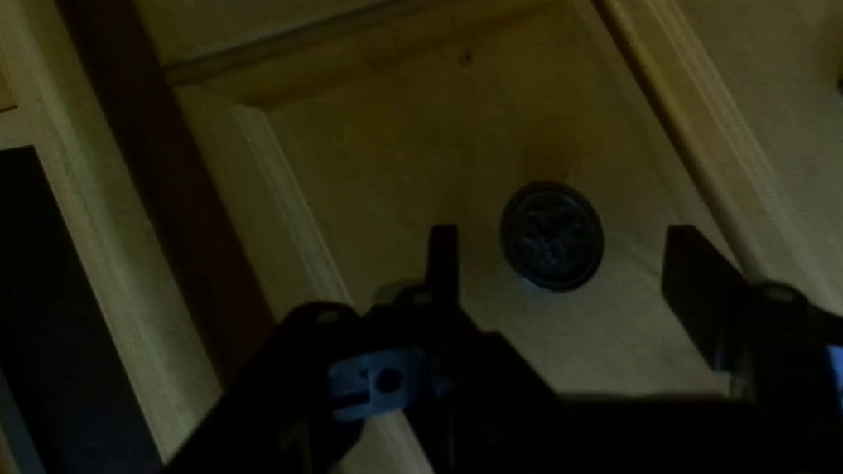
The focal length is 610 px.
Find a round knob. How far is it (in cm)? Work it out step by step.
Position in the image: (551, 235)
Edge pixels: (552, 181), (552, 291)
Size in the image = 291 - 181 = 110 px
Real size: about 3.0 cm
Depth = focal length * real size / size in the image = 610 * 3.0 / 110 = 16.6 cm
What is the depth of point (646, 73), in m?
0.218
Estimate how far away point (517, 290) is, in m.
0.178
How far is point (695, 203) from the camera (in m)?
0.207
